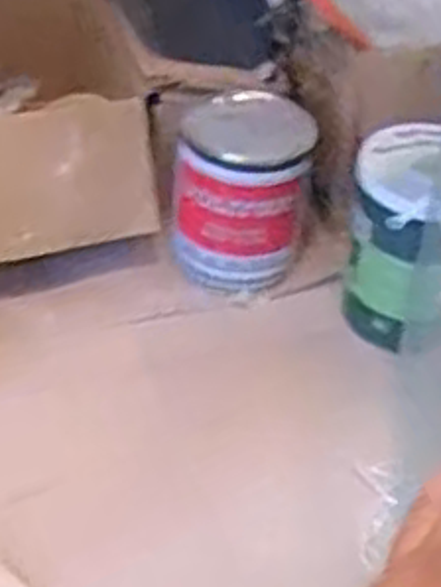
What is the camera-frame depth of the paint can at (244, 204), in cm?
143.6
